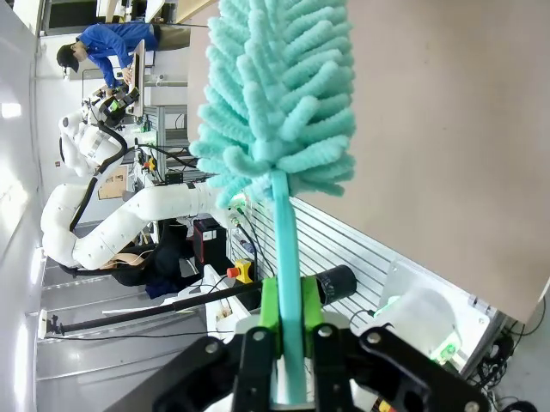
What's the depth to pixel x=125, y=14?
3.98 m.
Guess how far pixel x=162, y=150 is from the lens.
2.24 m.
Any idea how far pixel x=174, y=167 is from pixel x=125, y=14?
3.67 m.
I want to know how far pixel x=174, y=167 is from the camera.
2.50 m.
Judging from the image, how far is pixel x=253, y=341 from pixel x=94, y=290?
4.71 m.
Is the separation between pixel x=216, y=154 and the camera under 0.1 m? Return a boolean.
False
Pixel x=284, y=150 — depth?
0.14 m.
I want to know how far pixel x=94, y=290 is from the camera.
3.87 m.
